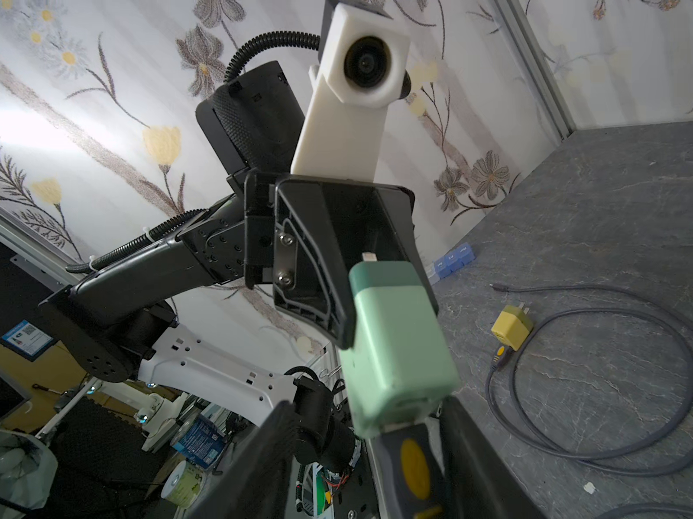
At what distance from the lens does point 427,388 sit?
0.265 ft

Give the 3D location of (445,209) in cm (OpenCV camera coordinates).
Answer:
(25.3, -11.8, 72.9)

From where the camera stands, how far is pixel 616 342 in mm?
323

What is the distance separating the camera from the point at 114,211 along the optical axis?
63.6cm

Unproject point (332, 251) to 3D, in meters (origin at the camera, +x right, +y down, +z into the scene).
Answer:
(-0.005, -0.003, 0.116)

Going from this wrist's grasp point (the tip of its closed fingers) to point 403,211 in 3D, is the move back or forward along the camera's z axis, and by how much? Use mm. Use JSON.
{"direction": "forward", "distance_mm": 51}

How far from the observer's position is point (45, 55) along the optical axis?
0.545 meters

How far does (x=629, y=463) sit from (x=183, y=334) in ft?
1.664

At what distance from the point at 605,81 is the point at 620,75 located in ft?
0.108

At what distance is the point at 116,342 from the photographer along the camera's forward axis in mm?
362

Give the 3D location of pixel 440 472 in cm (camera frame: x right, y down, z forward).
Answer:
(2.2, 4.6, 6.8)

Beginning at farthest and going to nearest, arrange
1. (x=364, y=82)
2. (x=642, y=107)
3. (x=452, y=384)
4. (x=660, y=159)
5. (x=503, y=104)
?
1. (x=503, y=104)
2. (x=642, y=107)
3. (x=660, y=159)
4. (x=364, y=82)
5. (x=452, y=384)

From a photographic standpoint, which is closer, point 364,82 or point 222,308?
point 364,82

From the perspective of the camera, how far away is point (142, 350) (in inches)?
14.64

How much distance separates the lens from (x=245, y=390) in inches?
16.01

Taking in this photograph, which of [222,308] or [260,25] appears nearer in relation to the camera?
[260,25]

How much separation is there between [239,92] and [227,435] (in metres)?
0.880

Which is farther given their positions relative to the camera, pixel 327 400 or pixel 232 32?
pixel 232 32

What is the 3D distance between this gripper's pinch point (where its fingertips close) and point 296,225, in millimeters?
77

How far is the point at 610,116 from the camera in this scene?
59.2cm

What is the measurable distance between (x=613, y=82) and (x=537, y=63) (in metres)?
0.159

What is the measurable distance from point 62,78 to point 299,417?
703mm

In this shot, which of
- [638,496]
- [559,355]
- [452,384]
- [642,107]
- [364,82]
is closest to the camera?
[452,384]

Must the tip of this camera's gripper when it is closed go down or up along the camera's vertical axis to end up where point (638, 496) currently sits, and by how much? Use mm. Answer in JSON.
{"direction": "down", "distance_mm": 141}

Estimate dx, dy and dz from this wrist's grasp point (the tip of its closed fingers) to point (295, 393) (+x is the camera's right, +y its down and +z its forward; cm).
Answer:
(-8.0, 13.8, 34.8)

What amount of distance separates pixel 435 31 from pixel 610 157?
0.418 meters

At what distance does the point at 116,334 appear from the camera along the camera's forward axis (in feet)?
1.199
